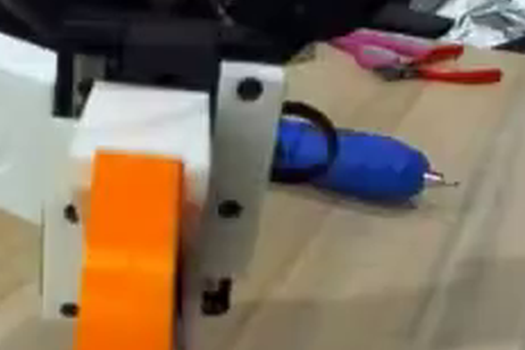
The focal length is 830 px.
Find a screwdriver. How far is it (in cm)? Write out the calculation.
Pixel: (378, 171)
Edge pixels: (354, 199), (366, 132)
Size in pixels = √((366 − 354)² + (199 − 132)²) = 68 px
Physical size ≈ 4.9 cm
Depth = focal length × physical size ÷ size in pixels = 830 × 4.9 ÷ 68 = 59.8 cm
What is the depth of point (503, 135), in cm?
72.2
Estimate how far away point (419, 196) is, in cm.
61.9
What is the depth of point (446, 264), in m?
0.540
